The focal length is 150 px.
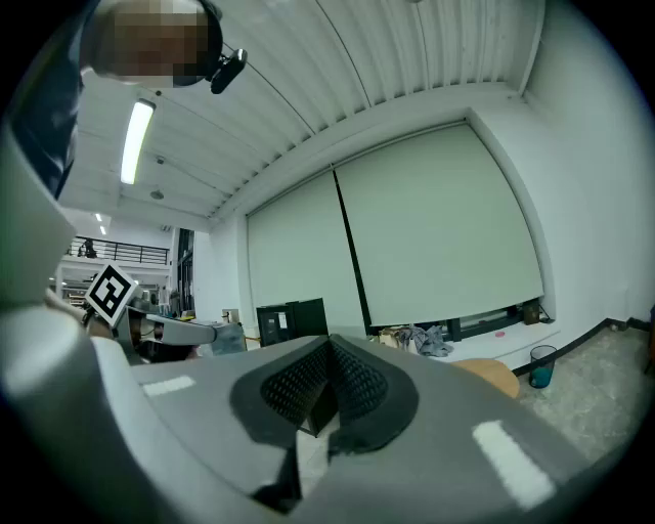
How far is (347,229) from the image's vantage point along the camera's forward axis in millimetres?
1691

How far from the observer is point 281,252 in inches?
82.37

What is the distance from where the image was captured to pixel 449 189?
1194 mm

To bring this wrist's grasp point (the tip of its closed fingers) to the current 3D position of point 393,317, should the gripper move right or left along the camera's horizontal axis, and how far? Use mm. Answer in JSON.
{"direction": "right", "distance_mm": 641}

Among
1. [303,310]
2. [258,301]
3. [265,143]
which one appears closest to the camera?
[303,310]

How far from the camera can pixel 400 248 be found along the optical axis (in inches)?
55.63

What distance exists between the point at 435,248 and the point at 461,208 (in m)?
0.462

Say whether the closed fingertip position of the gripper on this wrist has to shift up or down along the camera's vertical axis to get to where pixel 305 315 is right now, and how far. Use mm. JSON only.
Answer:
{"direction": "down", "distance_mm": 359}

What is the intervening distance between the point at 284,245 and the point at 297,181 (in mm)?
922

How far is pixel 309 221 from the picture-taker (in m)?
1.911

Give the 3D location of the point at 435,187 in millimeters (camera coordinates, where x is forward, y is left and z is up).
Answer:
(1264, -1044, 690)

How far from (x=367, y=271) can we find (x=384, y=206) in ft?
2.304

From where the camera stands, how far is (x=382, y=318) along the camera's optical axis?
145.2cm

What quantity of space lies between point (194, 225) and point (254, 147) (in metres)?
2.233

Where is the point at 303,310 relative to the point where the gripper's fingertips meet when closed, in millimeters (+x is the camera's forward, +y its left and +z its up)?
(955, 173, -320)

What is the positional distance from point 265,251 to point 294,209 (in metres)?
0.780

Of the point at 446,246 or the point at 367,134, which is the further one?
the point at 367,134

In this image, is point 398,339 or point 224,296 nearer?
point 398,339

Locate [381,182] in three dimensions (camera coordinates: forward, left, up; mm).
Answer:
(1537, -569, 821)

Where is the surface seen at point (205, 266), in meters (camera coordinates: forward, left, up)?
(2.954, 2.790, -0.189)

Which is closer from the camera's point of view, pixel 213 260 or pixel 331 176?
pixel 331 176

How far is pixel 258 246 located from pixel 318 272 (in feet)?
4.000

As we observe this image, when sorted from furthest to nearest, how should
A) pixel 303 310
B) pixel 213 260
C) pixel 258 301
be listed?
pixel 213 260
pixel 258 301
pixel 303 310

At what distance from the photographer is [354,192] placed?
1681mm

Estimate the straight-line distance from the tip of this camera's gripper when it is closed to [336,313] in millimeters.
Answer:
1642

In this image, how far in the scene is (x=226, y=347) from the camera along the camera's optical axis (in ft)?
5.608

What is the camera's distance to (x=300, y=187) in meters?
2.041
